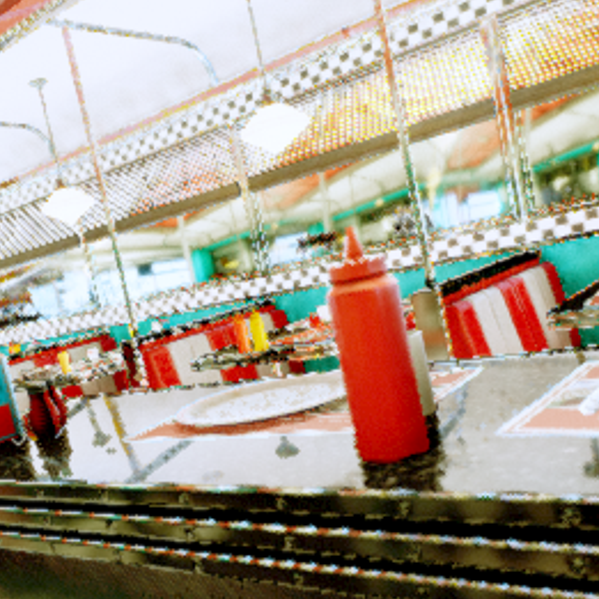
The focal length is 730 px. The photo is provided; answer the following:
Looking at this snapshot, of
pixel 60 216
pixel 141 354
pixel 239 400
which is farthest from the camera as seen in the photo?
pixel 60 216

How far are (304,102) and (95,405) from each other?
172 inches

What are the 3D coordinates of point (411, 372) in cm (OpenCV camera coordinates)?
(11, 8, 77)

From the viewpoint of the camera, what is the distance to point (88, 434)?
49.2 inches

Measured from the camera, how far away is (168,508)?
82 cm

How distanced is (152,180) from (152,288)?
3.18ft

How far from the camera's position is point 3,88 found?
215 inches

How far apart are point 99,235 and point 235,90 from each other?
204 cm

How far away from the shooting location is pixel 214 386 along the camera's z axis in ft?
4.97

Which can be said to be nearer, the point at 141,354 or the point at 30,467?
the point at 30,467

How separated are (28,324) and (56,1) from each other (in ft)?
14.4

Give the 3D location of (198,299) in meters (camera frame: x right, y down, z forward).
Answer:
(-0.92, 0.02, 6.36)

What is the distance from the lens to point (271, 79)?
558cm

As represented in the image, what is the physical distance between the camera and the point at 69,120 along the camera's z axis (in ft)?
21.5

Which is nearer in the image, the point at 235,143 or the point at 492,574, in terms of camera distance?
the point at 492,574

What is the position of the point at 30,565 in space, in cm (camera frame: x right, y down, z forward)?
(-56, 55, 141)

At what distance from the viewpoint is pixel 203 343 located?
5.01 metres

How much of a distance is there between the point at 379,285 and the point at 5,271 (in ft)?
25.6

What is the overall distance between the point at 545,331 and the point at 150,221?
3528mm

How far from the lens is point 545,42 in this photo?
4.69 meters

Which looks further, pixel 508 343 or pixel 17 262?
pixel 17 262

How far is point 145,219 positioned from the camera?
649 cm

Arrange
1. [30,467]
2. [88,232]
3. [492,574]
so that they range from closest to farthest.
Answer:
[492,574]
[30,467]
[88,232]
